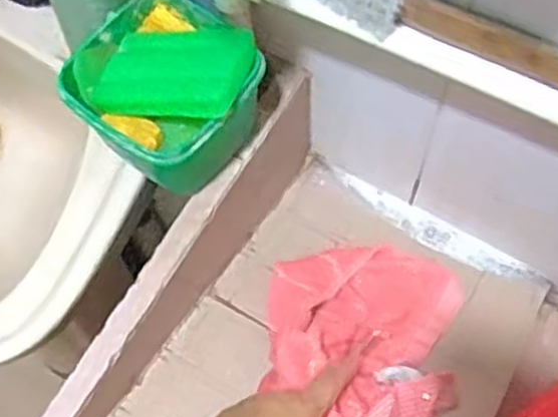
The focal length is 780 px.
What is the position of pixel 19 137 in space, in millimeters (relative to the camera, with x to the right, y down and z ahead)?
(-249, -67, 770)

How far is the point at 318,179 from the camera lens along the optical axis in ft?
2.457

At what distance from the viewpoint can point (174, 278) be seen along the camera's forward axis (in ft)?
1.889

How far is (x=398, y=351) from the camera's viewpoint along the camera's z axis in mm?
639

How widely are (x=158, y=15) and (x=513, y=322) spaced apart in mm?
399

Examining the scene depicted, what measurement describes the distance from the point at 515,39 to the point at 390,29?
79 millimetres

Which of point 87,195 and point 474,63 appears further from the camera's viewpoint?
point 87,195

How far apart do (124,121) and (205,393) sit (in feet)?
0.713

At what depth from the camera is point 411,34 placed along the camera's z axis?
1.634 feet

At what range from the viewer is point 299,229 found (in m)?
0.724

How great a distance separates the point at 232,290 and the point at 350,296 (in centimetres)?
10.3

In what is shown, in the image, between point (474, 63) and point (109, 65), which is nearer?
point (474, 63)

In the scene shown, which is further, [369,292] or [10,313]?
[369,292]

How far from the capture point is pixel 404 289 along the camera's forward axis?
678 millimetres

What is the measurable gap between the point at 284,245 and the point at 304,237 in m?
0.021

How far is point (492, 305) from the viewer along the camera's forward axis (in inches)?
27.31

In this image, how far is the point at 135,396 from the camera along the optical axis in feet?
1.964

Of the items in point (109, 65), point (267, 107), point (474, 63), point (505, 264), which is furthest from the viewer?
point (505, 264)

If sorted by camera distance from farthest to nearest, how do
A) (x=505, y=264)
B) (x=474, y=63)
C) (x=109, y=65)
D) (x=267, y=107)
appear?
(x=505, y=264) → (x=267, y=107) → (x=109, y=65) → (x=474, y=63)

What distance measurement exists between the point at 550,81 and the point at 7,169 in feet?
1.725

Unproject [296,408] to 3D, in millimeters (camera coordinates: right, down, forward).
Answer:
(11, 125, 479)

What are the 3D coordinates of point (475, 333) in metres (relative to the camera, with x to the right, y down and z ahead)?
(0.174, 0.111, 0.675)

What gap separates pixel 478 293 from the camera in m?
0.700
